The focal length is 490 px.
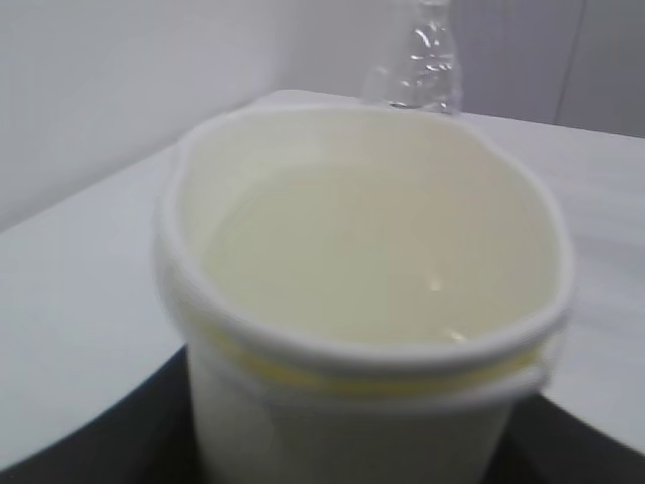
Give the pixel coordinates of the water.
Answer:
[343, 263]

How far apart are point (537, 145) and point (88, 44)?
1.348ft

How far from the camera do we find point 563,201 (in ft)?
1.276

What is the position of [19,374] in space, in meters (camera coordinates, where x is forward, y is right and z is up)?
(0.237, -0.144, -0.071)

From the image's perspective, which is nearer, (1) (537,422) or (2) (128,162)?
(1) (537,422)

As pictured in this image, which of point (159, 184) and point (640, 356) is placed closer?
point (640, 356)

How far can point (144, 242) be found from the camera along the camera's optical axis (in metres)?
0.340

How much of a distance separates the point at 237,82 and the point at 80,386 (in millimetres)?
412

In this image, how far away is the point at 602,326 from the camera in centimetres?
26.5

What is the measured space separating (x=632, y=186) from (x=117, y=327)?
0.405 m

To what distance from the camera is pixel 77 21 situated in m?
0.362

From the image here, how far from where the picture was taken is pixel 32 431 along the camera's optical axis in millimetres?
211

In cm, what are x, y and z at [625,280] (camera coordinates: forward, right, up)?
(30.0, 18.2, -3.3)

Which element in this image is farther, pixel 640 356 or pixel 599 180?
pixel 599 180

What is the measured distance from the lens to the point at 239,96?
0.579 meters

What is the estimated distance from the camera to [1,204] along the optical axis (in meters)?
0.347

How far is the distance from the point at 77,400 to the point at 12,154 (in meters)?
0.203

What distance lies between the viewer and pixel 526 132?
20.87 inches
